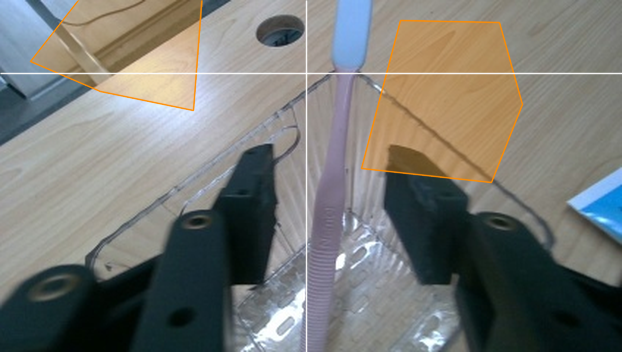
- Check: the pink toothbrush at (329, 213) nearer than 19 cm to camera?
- yes
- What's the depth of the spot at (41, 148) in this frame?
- around 27.2 cm
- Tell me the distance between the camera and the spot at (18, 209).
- around 24.4 cm
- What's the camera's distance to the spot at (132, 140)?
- around 26.6 cm
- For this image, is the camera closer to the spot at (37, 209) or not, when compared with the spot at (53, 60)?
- yes
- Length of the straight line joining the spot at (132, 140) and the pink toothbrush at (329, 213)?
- around 21.7 cm
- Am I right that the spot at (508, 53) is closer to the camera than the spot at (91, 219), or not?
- no
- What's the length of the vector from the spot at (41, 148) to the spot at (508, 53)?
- around 40.8 cm
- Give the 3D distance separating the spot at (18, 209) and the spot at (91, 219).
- around 6.6 cm
